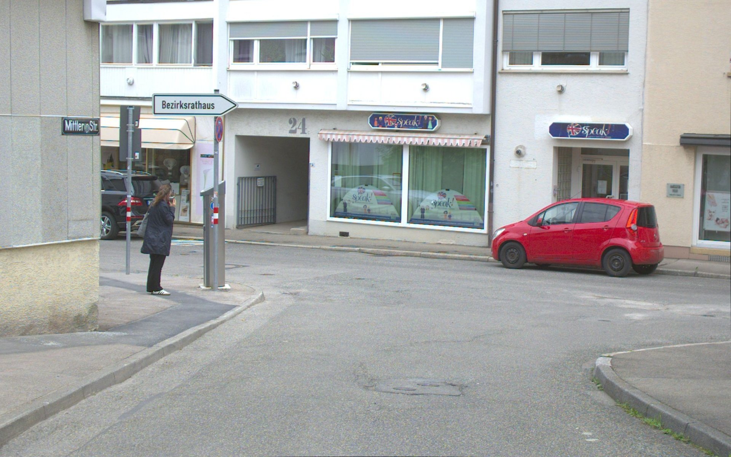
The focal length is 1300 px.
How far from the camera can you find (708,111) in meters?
29.0

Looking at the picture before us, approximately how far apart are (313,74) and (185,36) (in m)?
4.94

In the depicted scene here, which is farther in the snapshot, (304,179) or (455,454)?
(304,179)

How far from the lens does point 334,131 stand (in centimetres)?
3460

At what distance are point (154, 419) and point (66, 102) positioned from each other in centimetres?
473

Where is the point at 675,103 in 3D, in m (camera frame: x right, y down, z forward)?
(7.05, -2.70, 29.47)

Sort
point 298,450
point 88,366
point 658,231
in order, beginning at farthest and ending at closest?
point 658,231
point 88,366
point 298,450

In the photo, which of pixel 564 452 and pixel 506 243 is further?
pixel 506 243

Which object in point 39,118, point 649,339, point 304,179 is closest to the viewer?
point 39,118

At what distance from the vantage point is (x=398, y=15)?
108 feet

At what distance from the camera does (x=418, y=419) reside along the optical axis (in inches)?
387

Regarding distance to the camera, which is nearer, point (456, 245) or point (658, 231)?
point (658, 231)

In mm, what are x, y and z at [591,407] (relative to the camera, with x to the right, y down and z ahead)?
(1964, 1568, 11213)

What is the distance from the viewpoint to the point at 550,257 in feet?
89.7

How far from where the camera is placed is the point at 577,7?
30.6 meters

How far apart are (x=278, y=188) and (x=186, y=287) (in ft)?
49.9

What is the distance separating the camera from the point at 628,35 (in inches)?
1184

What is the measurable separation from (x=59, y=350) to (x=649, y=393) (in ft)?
17.8

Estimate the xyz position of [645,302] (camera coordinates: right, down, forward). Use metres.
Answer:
(4.75, 1.33, 21.98)

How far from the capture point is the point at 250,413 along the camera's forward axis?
31.7ft

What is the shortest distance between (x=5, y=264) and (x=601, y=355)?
7.20m

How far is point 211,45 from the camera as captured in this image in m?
36.7

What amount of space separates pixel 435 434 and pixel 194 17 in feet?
94.8
